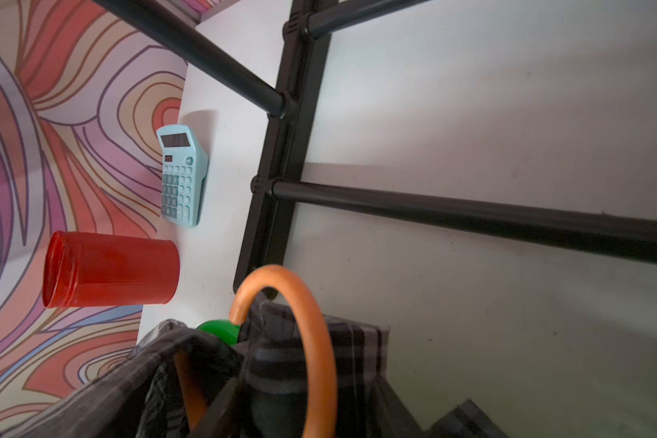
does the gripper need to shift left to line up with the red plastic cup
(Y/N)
Y
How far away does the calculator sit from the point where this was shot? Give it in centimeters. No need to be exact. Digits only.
42
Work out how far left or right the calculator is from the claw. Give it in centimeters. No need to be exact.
20 to the left
